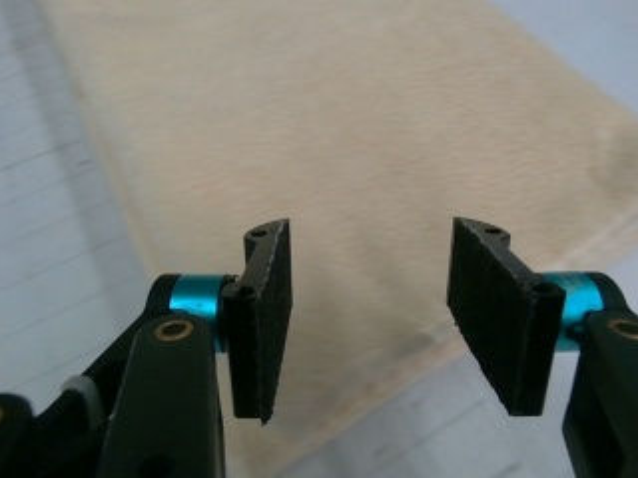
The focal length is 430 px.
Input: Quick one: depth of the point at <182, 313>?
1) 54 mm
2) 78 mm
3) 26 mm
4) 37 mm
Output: 2
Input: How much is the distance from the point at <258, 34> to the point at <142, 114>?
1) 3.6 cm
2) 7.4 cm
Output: 2
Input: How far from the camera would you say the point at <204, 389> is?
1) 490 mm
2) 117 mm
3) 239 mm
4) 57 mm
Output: 4
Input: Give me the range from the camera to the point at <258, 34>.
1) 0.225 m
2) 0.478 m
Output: 1
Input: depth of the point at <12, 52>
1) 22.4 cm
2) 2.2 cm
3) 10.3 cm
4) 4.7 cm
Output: 1
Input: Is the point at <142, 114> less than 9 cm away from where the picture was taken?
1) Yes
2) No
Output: 2
